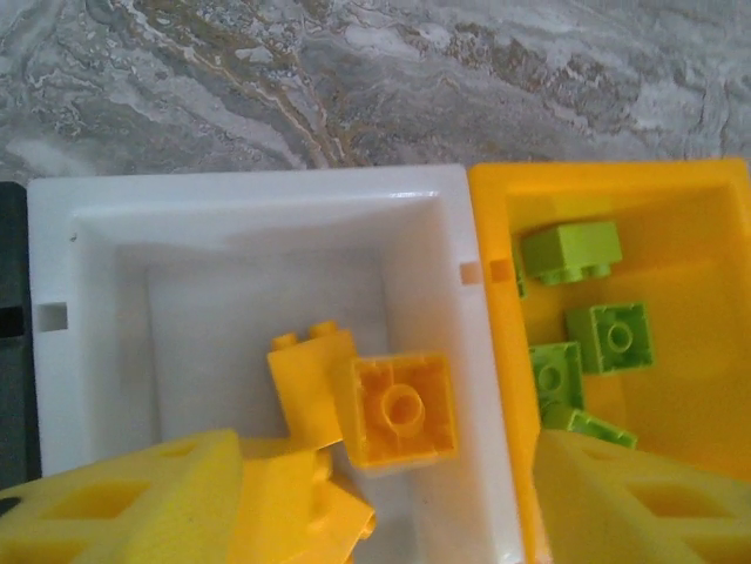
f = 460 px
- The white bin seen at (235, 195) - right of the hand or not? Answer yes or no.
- No.
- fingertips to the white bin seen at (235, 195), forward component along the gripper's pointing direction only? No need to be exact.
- 5 cm.
